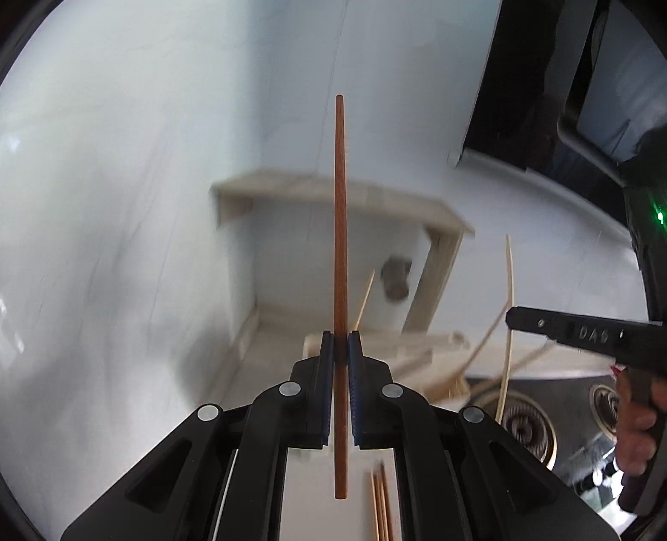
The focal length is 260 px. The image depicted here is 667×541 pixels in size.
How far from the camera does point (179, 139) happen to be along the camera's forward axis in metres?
0.178

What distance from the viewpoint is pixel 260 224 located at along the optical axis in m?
0.418

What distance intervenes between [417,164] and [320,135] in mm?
147

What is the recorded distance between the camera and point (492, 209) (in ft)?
1.163

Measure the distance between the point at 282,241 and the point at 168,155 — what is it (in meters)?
0.267

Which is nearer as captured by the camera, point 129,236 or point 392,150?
point 129,236

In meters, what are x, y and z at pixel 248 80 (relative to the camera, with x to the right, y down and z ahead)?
(-0.106, -0.238, 0.251)

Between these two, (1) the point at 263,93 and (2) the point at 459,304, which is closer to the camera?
(1) the point at 263,93

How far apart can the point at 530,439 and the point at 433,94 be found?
0.558 meters

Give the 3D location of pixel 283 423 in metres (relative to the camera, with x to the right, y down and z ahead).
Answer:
(-0.014, 0.043, 0.064)

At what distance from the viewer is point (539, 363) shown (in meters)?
0.461

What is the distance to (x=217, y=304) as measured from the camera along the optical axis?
0.328m

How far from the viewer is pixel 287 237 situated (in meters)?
0.424

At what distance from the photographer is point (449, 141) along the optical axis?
319 mm

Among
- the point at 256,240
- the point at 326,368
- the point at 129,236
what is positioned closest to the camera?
the point at 326,368

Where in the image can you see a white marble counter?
(101, 251)

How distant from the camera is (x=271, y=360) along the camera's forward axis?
426 millimetres

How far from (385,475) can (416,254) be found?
1.114ft

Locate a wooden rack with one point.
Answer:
[302,185]
